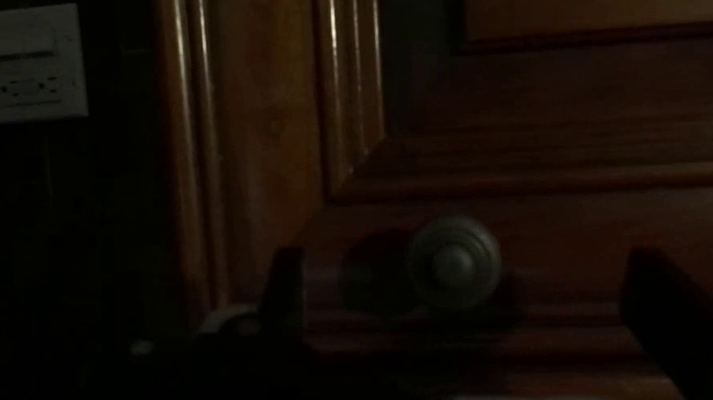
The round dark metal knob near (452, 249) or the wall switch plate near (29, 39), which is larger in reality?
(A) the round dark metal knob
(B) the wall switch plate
(B) the wall switch plate

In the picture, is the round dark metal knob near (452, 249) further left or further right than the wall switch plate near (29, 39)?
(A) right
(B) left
(A) right

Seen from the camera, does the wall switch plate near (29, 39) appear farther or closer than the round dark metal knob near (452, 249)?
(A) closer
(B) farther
(B) farther

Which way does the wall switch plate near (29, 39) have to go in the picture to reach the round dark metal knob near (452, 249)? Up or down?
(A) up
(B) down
(B) down

